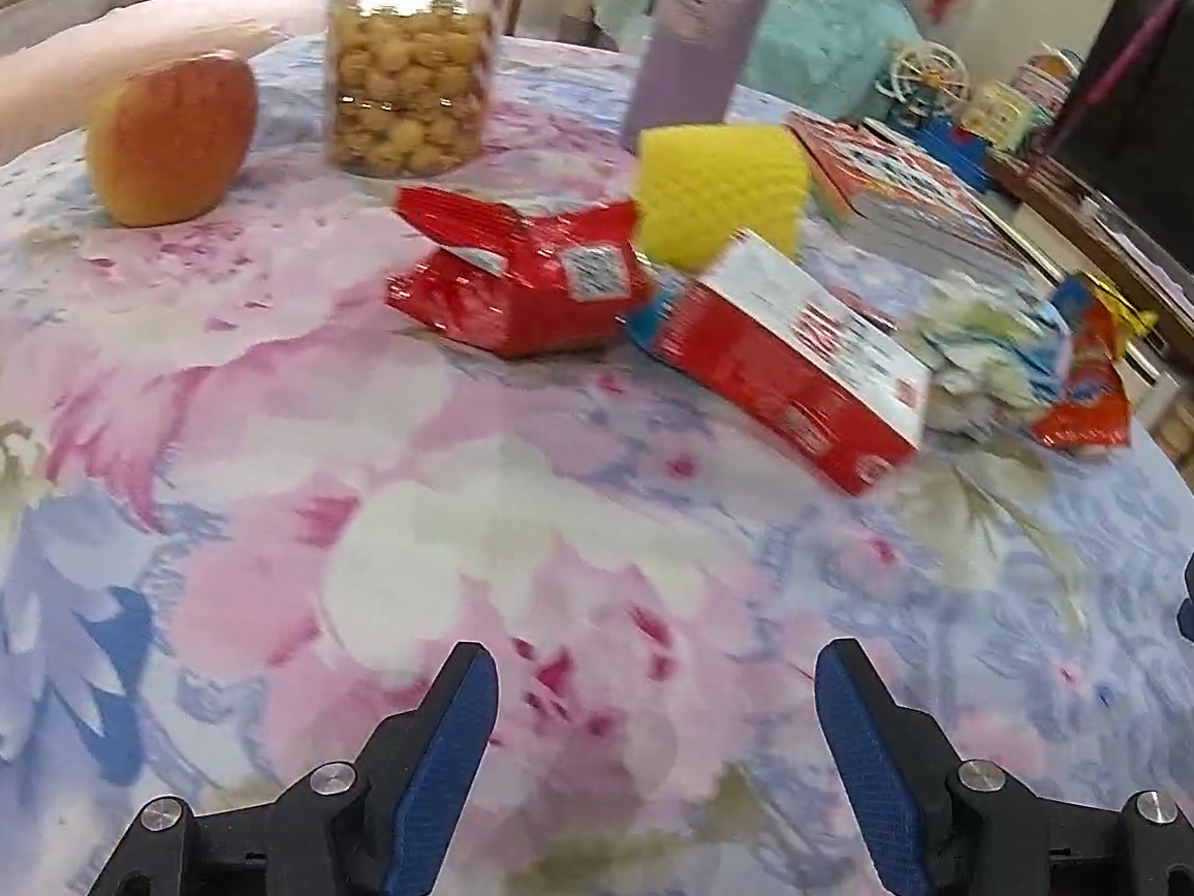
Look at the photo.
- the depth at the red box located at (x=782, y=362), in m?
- Somewhere near 0.214m.
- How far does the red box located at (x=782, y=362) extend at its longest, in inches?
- I'd put the red box located at (x=782, y=362) at 3.7in.
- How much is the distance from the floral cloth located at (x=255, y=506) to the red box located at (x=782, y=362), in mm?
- Best guess: 172mm.
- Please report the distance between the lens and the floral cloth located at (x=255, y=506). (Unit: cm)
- It's roughly 16.1cm from the lens.
